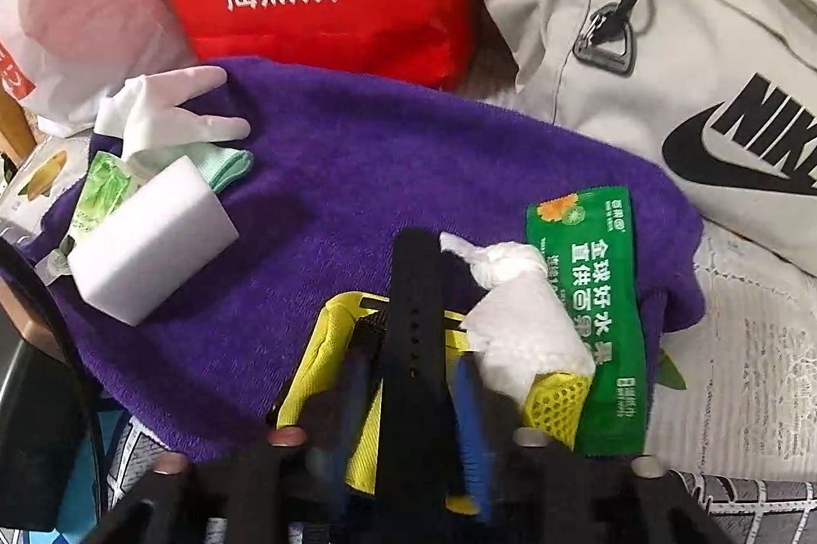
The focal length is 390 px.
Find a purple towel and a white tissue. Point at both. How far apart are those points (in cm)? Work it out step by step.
Purple towel: pixel (357, 158), depth ≈ 22.3 cm
White tissue: pixel (523, 336), depth ≈ 11.8 cm
Gap across the image ≈ 10.7 cm
Depth gap = 22.3 - 11.8 = 10.5 cm
Straight-line distance = sqrt(gap across the image^2 + depth gap^2) = sqrt(10.7^2 + 10.5^2) = 15.0 cm
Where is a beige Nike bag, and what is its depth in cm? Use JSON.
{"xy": [657, 34], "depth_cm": 14.2}
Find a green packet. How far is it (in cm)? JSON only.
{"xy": [584, 233], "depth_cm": 16.9}
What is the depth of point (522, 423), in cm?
9.0
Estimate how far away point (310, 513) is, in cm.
6.6
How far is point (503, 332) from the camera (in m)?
0.124
